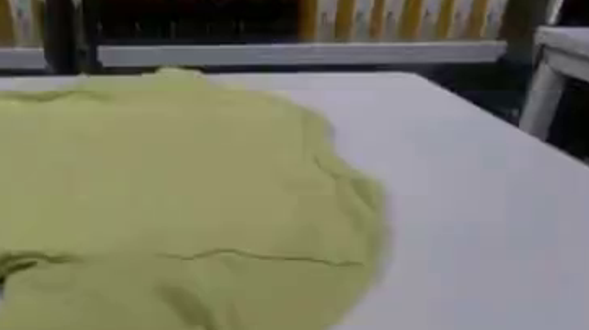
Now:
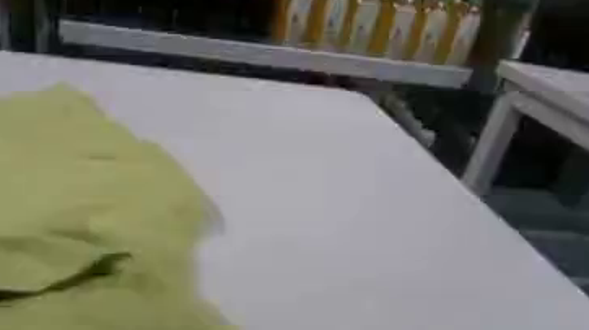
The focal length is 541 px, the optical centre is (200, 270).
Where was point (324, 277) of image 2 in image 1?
[438, 235]
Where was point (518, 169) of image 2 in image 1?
[561, 138]
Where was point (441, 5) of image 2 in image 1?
out of view
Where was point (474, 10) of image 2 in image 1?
out of view
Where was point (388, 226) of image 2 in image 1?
[482, 186]
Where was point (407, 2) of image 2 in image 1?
out of view
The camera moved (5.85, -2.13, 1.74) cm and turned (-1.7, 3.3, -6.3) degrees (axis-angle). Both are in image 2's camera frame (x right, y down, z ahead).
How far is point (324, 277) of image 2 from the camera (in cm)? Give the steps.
In image 1: (438, 235)
Lens distortion: small
Without the rotation = (438, 235) rotated by (1.7, -3.3, 6.3) degrees = (405, 244)
Parallax in x = 405 - 324 = 81 px
Pixels from centre = 405 - 200 = 205 px
Depth = (focal length · move right - pixels from centre · move ahead) / parallax = (541 · 5.85 - 205 · 1.74) / 81 = (3164.85 - 356.7) / 81 = 2808.15 / 81 = 34.7 cm
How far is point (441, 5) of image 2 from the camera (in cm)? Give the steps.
In image 1: out of view, so can't triangulate
Depth by eye ≈ 112.2 cm
